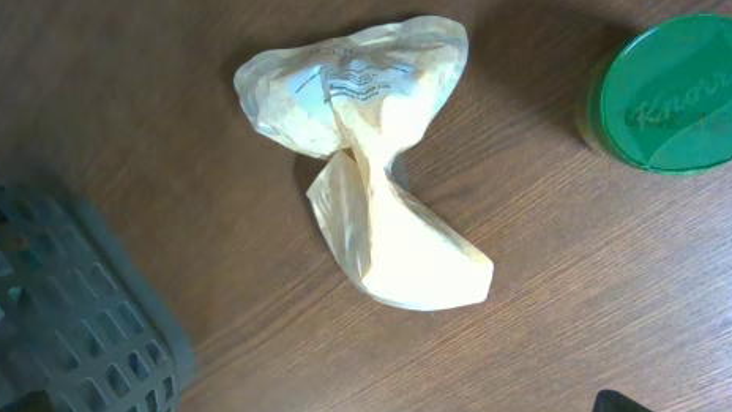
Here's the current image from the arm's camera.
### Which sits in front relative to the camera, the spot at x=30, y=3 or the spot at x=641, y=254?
spot at x=641, y=254

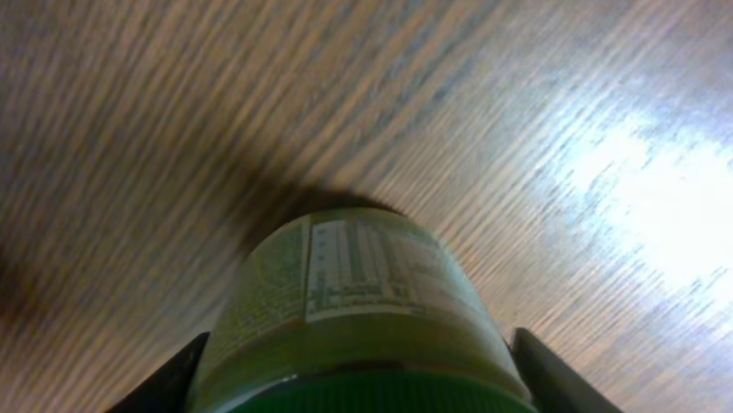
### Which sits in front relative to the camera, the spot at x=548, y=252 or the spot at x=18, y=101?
spot at x=18, y=101

